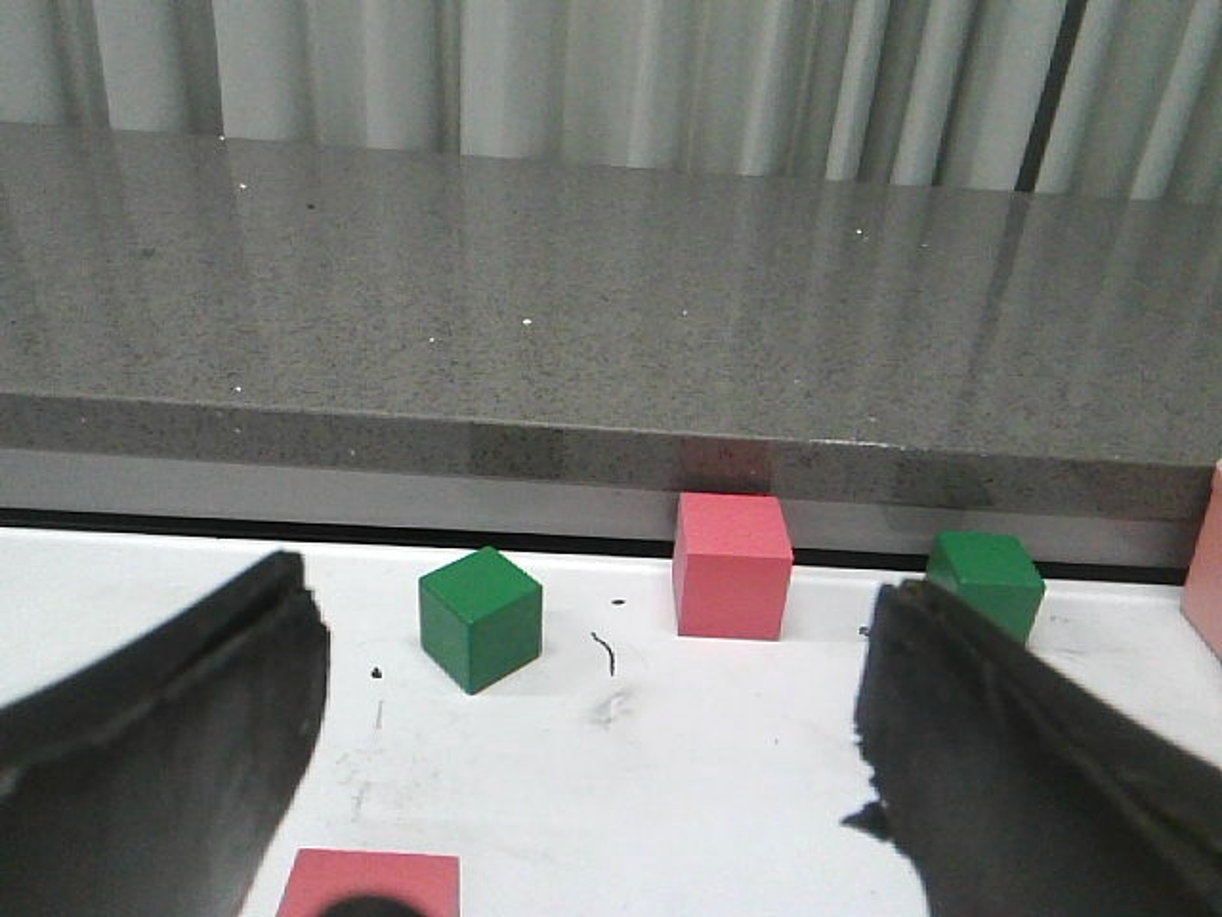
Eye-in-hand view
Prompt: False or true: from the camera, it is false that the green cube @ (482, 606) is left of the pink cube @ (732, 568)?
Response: false

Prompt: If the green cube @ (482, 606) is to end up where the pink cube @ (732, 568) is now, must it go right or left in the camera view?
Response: right

